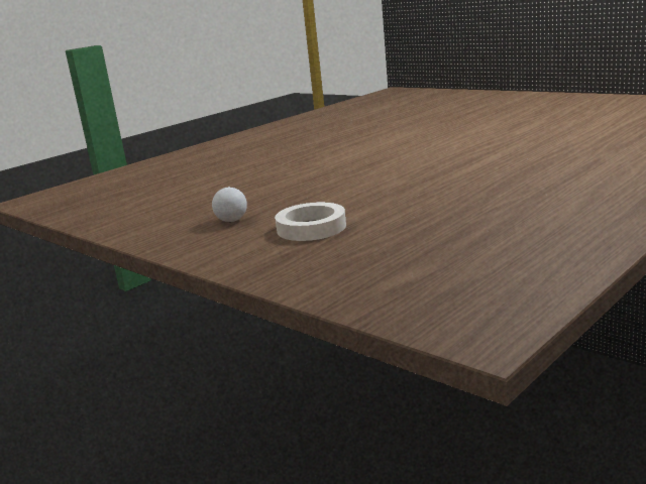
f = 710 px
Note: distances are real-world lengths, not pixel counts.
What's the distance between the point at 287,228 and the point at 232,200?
0.130 meters
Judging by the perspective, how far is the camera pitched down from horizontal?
21°
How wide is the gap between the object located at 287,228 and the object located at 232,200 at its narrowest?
0.070 meters
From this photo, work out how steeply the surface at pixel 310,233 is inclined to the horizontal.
90°
